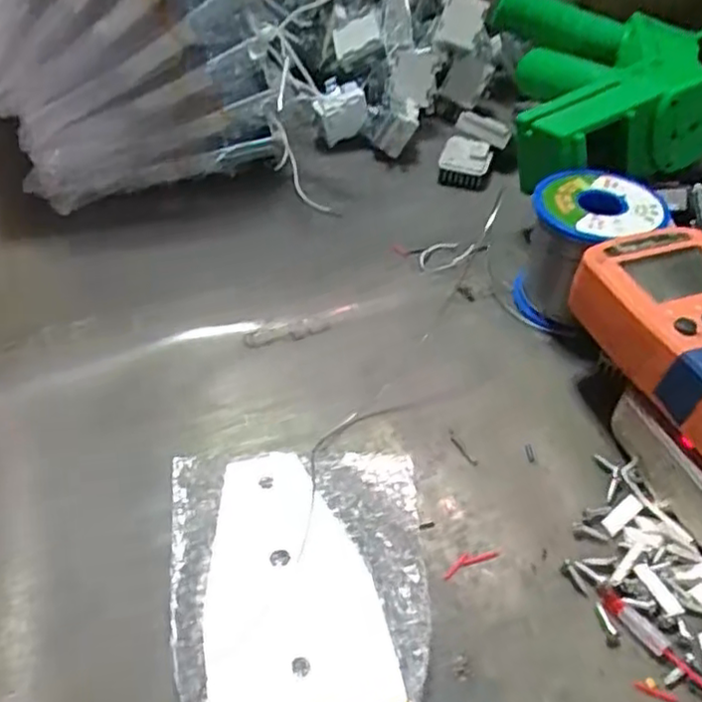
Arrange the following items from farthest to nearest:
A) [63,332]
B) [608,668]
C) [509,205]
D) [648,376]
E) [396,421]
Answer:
[509,205] → [63,332] → [396,421] → [648,376] → [608,668]

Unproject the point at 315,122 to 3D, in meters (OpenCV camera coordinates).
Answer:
(-0.026, -0.168, 0.506)

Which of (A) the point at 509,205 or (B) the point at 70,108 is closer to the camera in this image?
(B) the point at 70,108

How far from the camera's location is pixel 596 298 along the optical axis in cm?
30.2

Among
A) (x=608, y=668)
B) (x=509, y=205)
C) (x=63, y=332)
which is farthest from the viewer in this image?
(x=509, y=205)

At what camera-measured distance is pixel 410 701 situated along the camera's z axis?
0.691 ft

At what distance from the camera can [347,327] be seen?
1.198 ft

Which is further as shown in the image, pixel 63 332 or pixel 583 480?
pixel 63 332

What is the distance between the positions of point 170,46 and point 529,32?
0.293 meters

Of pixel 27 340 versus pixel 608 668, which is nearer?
pixel 608 668

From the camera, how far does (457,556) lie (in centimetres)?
27.4

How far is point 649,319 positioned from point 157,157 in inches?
12.24

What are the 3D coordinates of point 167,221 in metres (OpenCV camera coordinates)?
(-0.117, -0.082, 0.436)

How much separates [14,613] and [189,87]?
0.308 meters

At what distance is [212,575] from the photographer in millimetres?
247

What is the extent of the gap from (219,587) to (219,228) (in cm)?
24.6

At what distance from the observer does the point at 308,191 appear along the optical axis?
46.6 centimetres

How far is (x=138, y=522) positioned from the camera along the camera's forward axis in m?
0.284

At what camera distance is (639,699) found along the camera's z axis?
0.779 ft

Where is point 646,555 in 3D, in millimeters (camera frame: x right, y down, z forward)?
(117, 81, 271)

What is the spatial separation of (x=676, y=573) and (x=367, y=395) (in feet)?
0.496

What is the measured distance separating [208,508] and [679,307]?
0.205 m

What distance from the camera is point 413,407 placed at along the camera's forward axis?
1.073 ft
